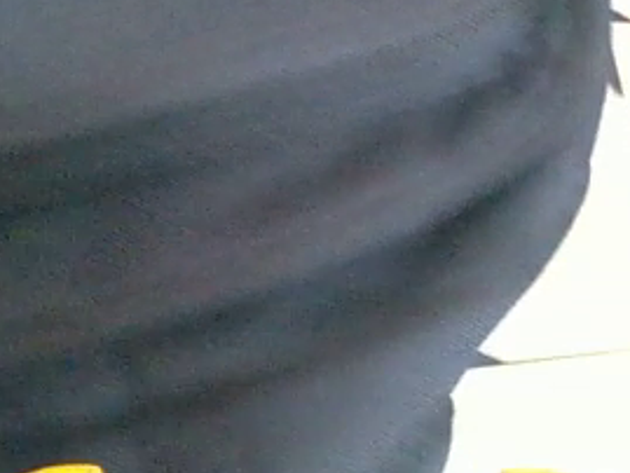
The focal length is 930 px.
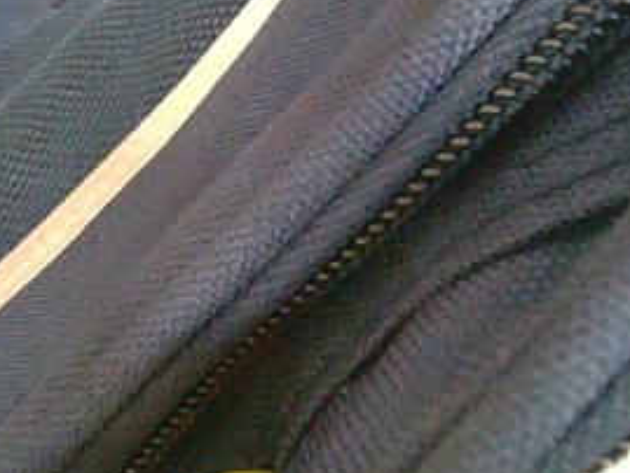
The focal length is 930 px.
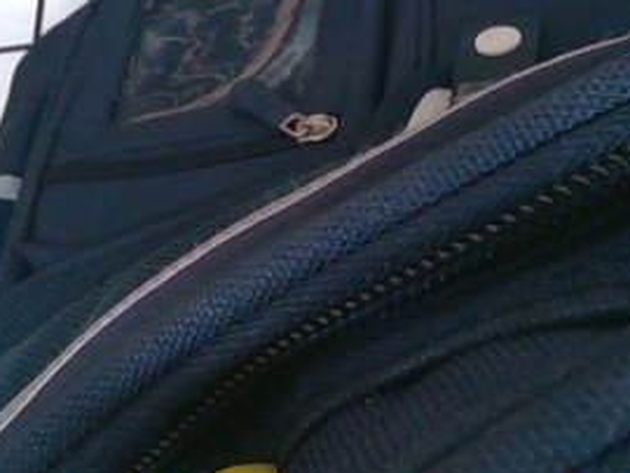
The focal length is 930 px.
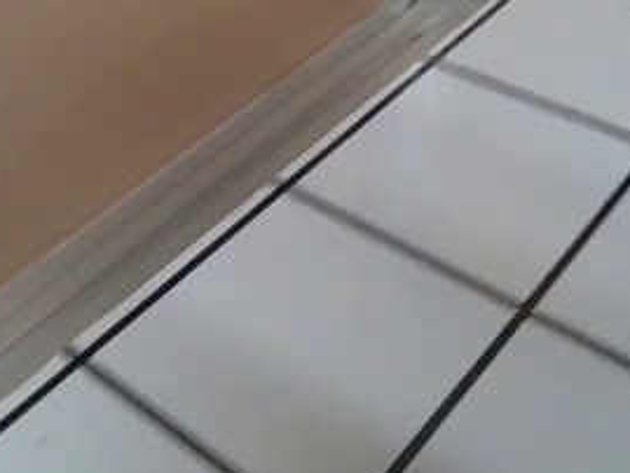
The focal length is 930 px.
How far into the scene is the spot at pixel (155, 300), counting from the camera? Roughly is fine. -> about 12 in
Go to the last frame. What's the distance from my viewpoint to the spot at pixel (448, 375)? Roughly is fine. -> about 11 in
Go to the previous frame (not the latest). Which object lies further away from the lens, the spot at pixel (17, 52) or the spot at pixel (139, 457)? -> the spot at pixel (17, 52)
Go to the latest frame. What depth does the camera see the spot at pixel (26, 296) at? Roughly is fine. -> about 12 in
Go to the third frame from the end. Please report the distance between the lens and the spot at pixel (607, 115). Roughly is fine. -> about 3 in
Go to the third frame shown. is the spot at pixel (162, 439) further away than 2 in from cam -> yes
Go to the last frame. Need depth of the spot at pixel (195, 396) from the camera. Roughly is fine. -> about 11 in
